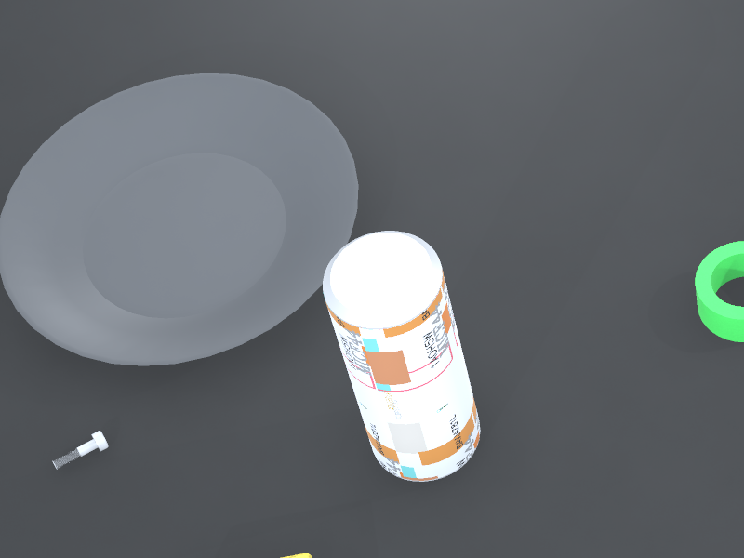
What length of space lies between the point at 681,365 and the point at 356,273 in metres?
0.192

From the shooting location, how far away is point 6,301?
120.1 centimetres

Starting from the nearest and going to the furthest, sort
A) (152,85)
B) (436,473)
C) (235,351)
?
(436,473) → (235,351) → (152,85)

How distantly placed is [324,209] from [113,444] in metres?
0.164

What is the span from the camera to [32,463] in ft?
3.726

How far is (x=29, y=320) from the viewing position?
1.163 meters

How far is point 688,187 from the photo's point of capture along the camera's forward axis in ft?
3.835

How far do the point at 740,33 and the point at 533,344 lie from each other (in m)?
0.224

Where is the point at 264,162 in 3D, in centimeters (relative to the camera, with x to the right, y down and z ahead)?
(-5.7, -6.2, 122.0)

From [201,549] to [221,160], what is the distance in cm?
23.7

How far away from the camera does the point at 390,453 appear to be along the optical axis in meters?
1.073

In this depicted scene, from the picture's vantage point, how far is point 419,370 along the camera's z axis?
3.333 ft

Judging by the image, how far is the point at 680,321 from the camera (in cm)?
112.0

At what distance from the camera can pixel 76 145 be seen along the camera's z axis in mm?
1236

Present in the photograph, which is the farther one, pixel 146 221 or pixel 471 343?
pixel 146 221

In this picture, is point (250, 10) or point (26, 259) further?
point (250, 10)

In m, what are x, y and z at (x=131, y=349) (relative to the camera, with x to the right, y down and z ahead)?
(-0.120, 0.035, 1.146)
